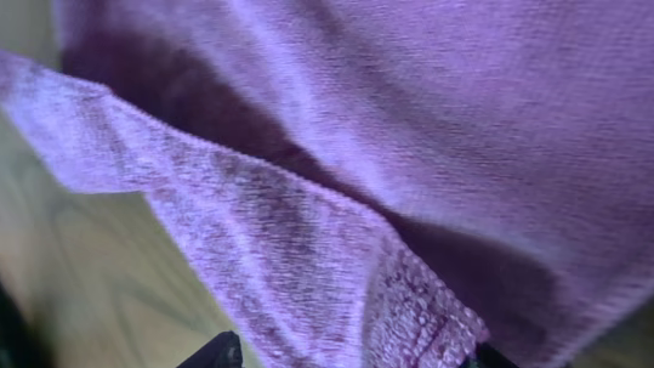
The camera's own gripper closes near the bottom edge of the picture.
- Under 7.2 cm from my fingertips to the cloth at column 320, row 267?
- yes
